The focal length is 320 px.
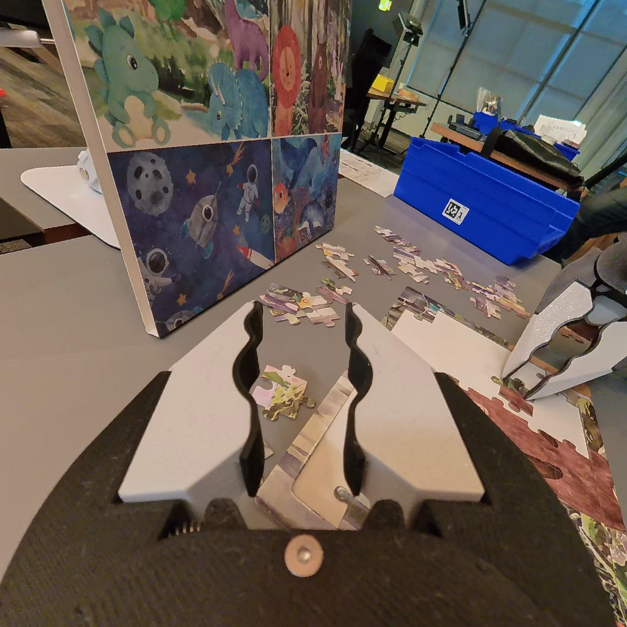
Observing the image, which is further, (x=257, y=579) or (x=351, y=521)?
(x=351, y=521)

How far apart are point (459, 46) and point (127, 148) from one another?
6811mm

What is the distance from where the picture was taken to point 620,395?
0.343 meters

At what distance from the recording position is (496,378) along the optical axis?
0.299 metres

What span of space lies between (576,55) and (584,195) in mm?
5214

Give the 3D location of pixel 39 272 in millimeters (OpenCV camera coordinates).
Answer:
(-196, -27, 229)

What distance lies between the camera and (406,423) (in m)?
0.076

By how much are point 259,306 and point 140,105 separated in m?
0.123

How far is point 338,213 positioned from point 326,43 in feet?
0.697

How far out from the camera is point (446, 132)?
166.0 centimetres

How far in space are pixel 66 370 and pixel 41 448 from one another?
48 mm

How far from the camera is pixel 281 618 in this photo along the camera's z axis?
0.132 ft

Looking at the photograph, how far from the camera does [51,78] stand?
284.5 centimetres

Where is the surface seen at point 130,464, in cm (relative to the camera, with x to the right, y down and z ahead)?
(-3.9, 3.2, 6.5)

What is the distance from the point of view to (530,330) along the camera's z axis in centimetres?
28.7

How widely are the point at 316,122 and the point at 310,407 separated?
283mm

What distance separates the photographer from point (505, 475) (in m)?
0.064

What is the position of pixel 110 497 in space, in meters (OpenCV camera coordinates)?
(-0.039, 0.036, 0.058)

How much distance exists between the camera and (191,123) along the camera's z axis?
0.655 feet
